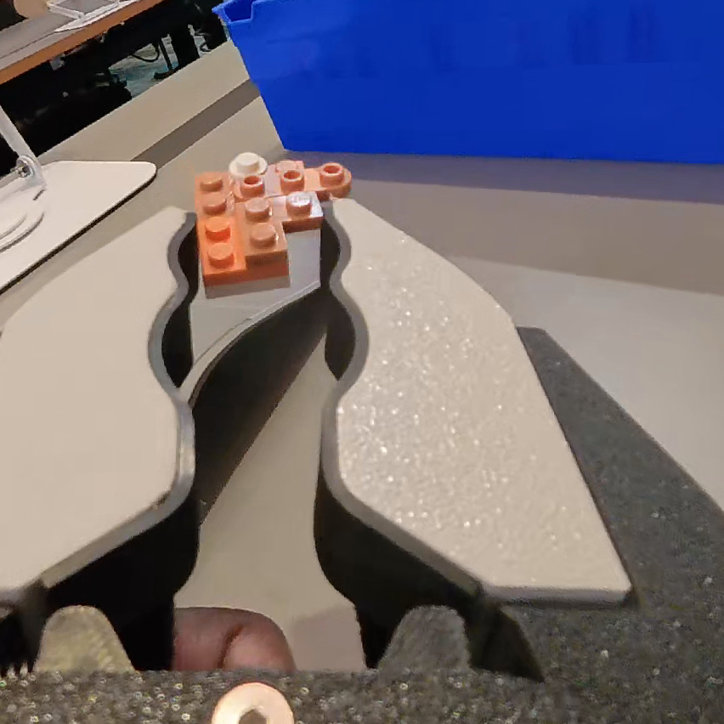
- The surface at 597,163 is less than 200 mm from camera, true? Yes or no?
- no
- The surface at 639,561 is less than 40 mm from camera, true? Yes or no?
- no
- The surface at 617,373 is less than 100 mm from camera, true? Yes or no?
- no
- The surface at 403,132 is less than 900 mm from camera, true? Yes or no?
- yes
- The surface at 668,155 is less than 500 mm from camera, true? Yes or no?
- yes
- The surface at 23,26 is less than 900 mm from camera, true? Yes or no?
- no
